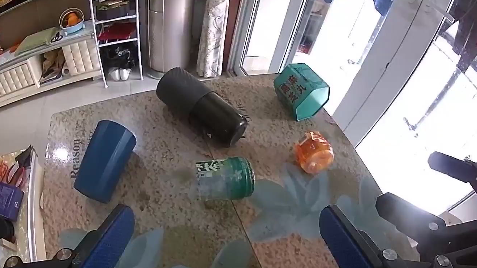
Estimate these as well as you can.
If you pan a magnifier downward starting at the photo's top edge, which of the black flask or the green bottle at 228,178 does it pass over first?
the black flask
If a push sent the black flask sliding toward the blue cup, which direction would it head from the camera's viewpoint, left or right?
left
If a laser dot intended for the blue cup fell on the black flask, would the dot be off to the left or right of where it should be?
right
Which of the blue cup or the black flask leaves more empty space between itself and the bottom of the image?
the black flask
